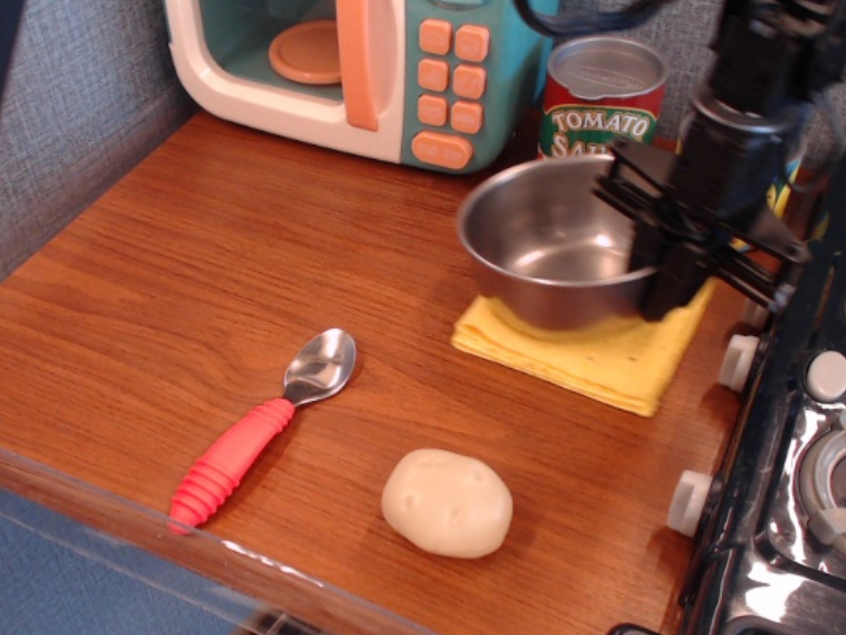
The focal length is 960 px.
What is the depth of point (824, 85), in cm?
36.8
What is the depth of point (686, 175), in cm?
40.3
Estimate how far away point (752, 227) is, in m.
0.400
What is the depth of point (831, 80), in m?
0.370
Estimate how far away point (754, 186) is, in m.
0.407
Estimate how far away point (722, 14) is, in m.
0.365
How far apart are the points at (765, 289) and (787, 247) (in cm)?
2.1
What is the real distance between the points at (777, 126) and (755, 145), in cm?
1.1
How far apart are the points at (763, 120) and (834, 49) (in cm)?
3.4
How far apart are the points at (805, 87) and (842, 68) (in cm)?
2.5
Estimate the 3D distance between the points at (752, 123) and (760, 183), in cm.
4.7
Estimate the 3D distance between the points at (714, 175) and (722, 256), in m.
0.039
